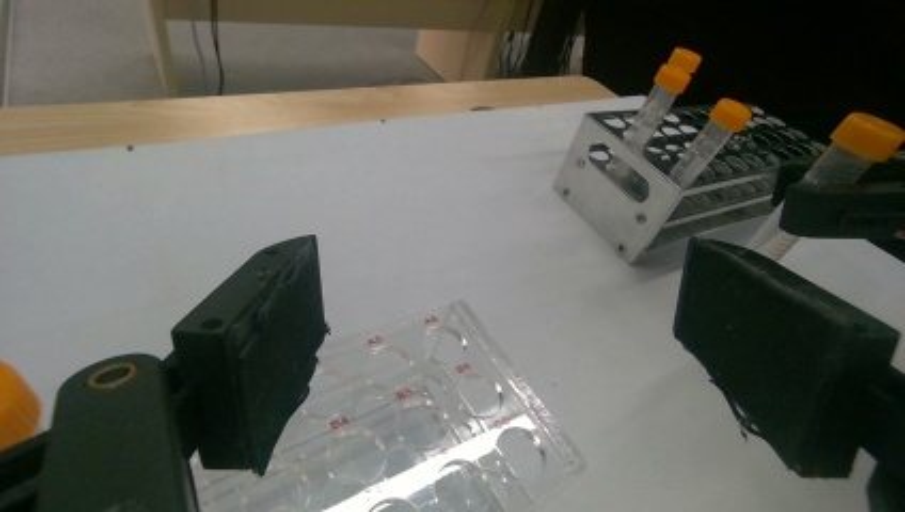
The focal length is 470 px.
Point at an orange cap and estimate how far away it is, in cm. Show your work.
Position in the image: (871, 137)
Opposite edges: (858, 155), (877, 117)
Apparent size = sqrt((877 - 858)^2 + (155 - 117)^2) = 42 px
True size: about 1.7 cm
Distance = focal length * true size / apparent size = 470 * 1.7 / 42 = 19.0 cm
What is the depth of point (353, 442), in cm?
14.5
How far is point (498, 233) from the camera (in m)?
0.35
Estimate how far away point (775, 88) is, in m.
0.98
